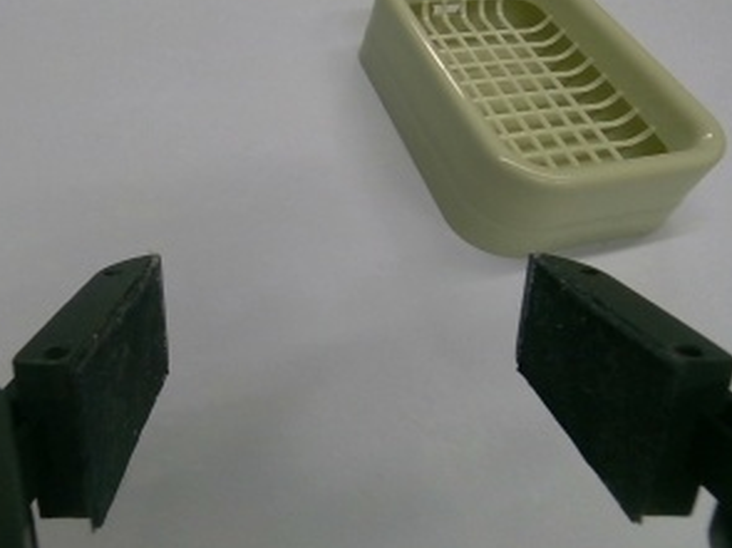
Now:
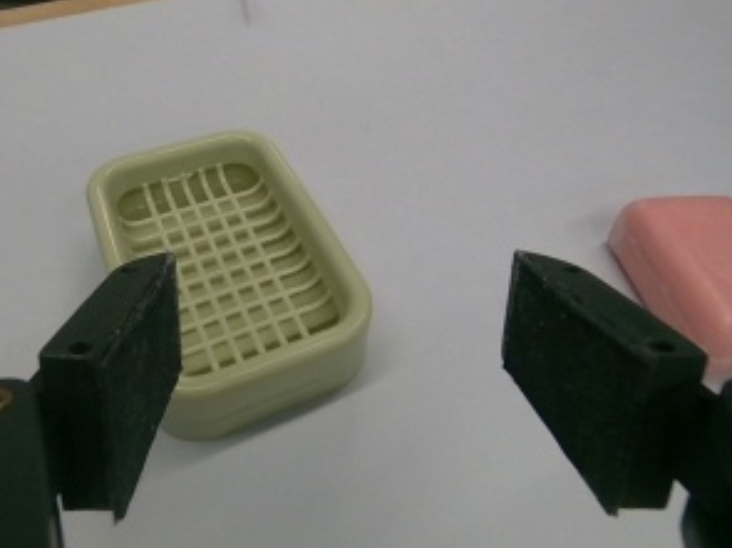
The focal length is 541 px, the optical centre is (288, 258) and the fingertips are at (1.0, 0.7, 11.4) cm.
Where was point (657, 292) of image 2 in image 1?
out of view
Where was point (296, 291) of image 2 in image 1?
[606, 126]
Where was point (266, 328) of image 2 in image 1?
[580, 151]
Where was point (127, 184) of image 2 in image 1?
out of view
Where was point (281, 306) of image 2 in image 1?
[592, 137]
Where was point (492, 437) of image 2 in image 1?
out of view
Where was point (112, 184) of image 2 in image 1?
out of view
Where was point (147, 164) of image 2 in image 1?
out of view
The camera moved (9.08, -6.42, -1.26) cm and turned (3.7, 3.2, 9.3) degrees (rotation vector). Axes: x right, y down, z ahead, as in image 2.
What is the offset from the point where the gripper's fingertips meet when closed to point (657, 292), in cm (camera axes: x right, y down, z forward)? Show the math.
Match in image 1: out of view, so can't triangulate
Depth by eye ≈ 21.8 cm
Right of the camera ≈ 15.1 cm
Down from the camera ≈ 1.4 cm
From the fingertips = (right, down, depth) − fingertips = (15.1, 1.4, 21.8) − (1.0, 0.7, 11.4) = (14.1, 0.7, 10.4) cm
Would closing now pinch that exact spot? no
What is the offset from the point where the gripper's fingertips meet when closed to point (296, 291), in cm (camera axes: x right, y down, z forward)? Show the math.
Match in image 1: (606, 126)
Lens distortion: small
Without the rotation = (606, 126) rotated by (-3.7, -3.2, -9.3) degrees = (541, 121)
Parallax in x = 541 − 296 = 245 px
Pixels from centre = 541 − 288 = 253 px
Depth = (focal length × move right − pixels from centre × move ahead) ÷ parallax = (541 × 9.08 − 253 × (-1.26)) ÷ 245 = (4912.28 − (-318.78)) ÷ 245 = 5231.06 ÷ 245 = 21.4 cm
Right of the camera = (x − centre x) × depth ÷ focal length = (296 − 288) × 21.4 ÷ 541 = 0.3 cm
Down from the camera = (y − centre y) × depth ÷ focal length = (291 − 258) × 21.4 ÷ 541 = 1.3 cm
From the fingertips = (right, down, depth) − fingertips = (0.3, 1.3, 21.4) − (1.0, 0.7, 11.4) = (-0.7, 0.6, 10.0) cm
Would closing now pinch that exact spot? no
